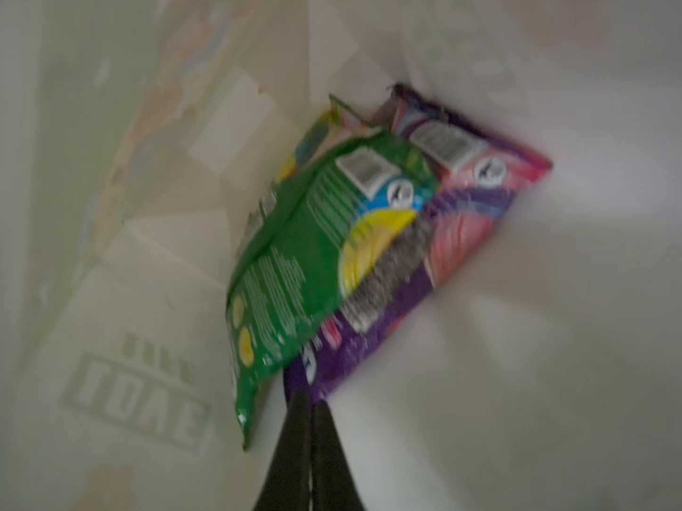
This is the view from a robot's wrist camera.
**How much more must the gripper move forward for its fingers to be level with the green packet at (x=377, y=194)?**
85mm.

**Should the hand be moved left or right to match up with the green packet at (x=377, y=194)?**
Should be right.

